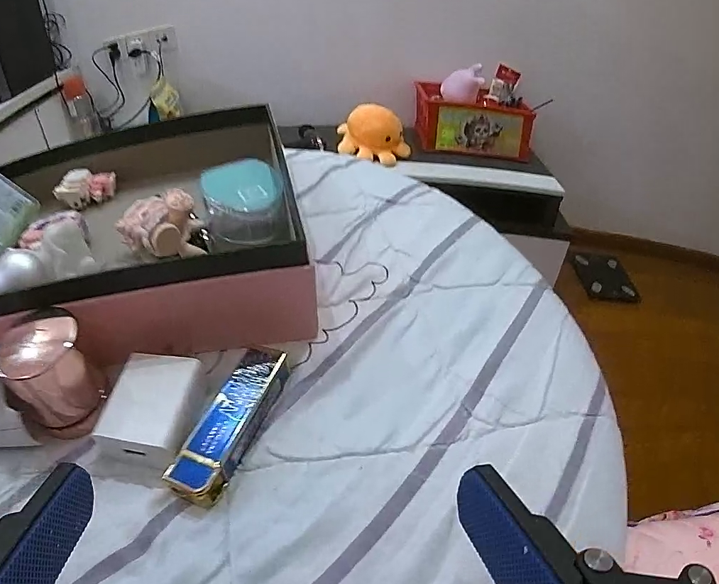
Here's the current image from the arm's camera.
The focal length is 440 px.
range delta pixel [539, 508] minus pixel [500, 497] ... 67mm
est. distance pixel [498, 147] to pixel [579, 217] ... 615mm
pixel [498, 147] camera distance ... 1196mm
distance to pixel [600, 213] minus distance to pixel [345, 418] ... 1377mm
far object pixel [438, 20] vs pixel [579, 217] ... Pixel [579, 217]
range pixel [600, 213] to pixel [500, 497] ... 1800mm
